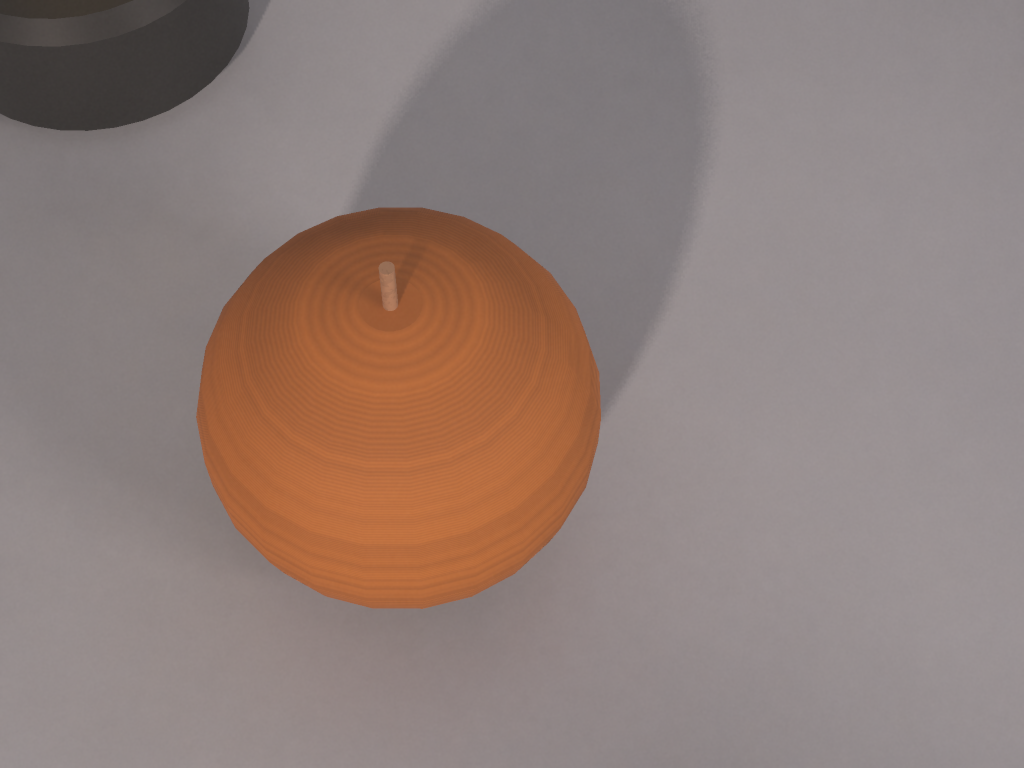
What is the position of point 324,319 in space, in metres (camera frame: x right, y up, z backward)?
(-0.030, 0.010, -0.242)

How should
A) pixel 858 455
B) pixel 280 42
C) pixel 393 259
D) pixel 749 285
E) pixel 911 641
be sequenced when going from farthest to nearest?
pixel 280 42
pixel 749 285
pixel 858 455
pixel 911 641
pixel 393 259

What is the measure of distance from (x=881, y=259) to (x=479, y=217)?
0.291ft

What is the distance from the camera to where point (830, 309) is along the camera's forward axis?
0.32 meters

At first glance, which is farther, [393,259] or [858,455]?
[858,455]

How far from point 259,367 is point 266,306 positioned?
0.037ft

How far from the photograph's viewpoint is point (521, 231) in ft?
1.09

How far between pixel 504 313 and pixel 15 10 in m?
0.14

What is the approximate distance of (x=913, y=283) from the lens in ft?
1.07

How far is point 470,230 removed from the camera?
25.8 cm

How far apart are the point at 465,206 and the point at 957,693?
0.478 feet

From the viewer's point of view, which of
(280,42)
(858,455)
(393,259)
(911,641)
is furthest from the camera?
(280,42)

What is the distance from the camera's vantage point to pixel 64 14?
1.037ft

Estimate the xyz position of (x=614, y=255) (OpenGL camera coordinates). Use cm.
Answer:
(2.2, 2.8, -32.9)

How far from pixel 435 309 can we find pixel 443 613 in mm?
70

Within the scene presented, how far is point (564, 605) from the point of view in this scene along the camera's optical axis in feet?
0.94

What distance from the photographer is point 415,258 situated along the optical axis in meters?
0.25

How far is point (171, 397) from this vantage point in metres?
0.31

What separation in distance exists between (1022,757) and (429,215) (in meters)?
0.14

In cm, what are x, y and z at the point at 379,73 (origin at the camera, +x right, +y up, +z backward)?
(-3.1, 7.3, -35.5)

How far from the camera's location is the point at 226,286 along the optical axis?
0.32 m

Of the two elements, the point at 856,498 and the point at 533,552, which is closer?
the point at 533,552

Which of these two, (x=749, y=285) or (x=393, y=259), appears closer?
(x=393, y=259)
